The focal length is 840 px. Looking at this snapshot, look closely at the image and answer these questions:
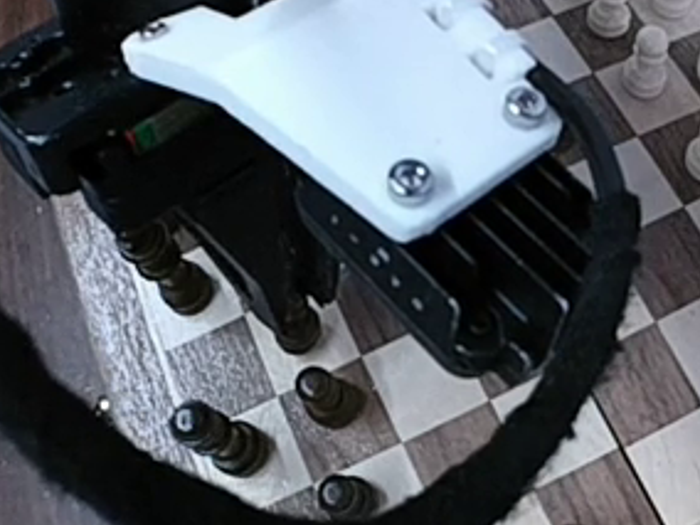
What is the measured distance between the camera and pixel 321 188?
5.52 inches

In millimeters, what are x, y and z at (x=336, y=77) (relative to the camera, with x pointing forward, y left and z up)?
(137, 3, 30)

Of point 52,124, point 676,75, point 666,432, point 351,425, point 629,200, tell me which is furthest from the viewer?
point 676,75

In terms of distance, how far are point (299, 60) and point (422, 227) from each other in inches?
1.50

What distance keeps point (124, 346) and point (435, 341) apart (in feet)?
0.563

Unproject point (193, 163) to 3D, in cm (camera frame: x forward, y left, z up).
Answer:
(16.8, 3.2, 2.0)

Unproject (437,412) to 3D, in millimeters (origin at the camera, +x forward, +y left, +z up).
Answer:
(250, -26, -46)

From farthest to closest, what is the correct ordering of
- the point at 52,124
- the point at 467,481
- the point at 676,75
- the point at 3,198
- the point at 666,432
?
the point at 3,198
the point at 676,75
the point at 666,432
the point at 52,124
the point at 467,481

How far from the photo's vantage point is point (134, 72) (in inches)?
6.09

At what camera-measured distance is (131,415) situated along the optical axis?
10.58 inches

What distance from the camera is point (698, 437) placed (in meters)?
0.231

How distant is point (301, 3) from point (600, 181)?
0.064 m

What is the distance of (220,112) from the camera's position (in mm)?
166

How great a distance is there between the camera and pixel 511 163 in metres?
0.128

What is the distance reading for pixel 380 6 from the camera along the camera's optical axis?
14.6 centimetres

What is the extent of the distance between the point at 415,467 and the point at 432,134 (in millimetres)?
140

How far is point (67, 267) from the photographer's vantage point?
32.4 cm

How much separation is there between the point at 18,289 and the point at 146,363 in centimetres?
8.7

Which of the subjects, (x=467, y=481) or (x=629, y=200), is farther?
(x=629, y=200)

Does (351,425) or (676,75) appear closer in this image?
(351,425)

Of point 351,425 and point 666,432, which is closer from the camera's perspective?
point 666,432

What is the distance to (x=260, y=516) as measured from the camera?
0.215ft

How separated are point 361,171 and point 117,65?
66 mm
